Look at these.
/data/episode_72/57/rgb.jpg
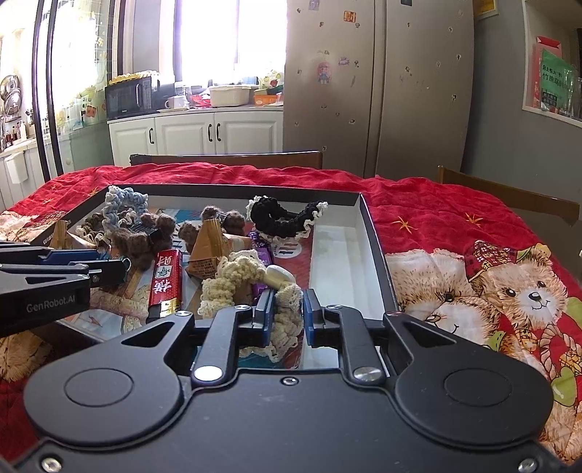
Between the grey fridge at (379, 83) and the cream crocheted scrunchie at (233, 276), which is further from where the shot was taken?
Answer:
grey fridge
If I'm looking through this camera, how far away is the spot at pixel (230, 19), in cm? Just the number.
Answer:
157.8
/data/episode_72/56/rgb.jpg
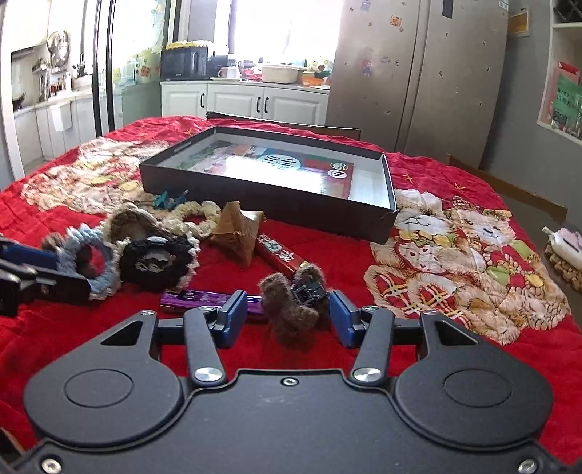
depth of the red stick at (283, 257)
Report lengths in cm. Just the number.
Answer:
23.7
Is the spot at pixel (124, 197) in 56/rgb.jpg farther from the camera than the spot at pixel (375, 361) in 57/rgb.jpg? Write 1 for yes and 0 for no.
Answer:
1
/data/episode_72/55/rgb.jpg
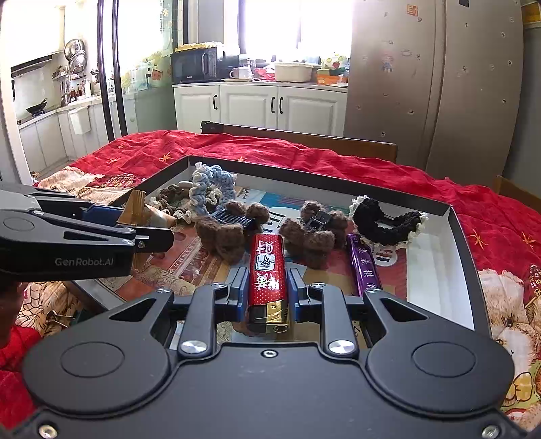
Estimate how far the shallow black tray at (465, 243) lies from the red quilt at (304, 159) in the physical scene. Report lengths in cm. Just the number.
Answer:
26.2
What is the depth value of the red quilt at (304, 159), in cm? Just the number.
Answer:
37.5
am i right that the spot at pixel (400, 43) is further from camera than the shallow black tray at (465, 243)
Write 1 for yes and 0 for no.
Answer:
1
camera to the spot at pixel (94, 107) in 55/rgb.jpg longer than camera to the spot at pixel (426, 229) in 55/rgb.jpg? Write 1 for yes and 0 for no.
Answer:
1
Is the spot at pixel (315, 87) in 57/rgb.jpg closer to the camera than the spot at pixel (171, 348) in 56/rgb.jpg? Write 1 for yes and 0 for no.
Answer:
0
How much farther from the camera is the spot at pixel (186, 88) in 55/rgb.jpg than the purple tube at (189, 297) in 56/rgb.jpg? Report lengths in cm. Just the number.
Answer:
151.6
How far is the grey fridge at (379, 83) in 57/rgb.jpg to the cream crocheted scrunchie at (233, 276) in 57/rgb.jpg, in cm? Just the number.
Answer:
118.7
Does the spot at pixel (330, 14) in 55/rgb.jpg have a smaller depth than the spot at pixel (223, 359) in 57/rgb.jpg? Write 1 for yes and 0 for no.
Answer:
0
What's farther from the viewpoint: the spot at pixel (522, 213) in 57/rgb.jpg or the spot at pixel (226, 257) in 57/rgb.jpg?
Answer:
spot at pixel (522, 213) in 57/rgb.jpg
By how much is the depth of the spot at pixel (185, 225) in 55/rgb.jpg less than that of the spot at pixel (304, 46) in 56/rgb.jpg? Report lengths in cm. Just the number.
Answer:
156.7
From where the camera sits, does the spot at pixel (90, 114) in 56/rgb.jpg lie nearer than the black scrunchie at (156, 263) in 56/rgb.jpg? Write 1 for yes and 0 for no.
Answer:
0
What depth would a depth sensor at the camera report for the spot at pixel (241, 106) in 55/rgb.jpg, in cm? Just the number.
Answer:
163.3
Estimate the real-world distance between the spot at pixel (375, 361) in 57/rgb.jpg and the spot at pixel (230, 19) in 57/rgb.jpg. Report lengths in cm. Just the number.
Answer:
228.3
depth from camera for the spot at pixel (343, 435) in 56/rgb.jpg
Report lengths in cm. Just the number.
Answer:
3.8
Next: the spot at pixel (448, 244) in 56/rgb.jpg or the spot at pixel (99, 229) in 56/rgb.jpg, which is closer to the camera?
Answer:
spot at pixel (99, 229) in 56/rgb.jpg
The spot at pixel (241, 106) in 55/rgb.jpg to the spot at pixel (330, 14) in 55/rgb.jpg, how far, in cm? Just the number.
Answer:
103.3
